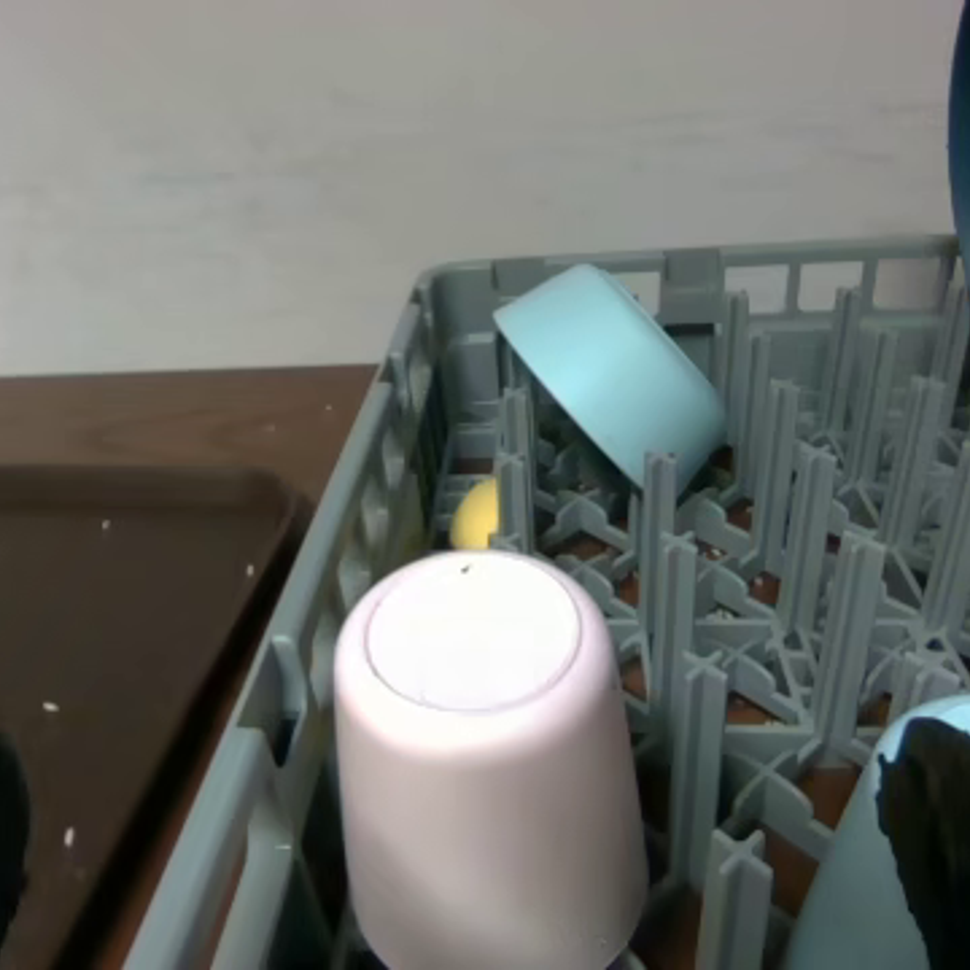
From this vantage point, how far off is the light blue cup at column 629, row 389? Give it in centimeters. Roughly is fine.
34 cm.
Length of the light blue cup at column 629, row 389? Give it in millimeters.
103 mm.
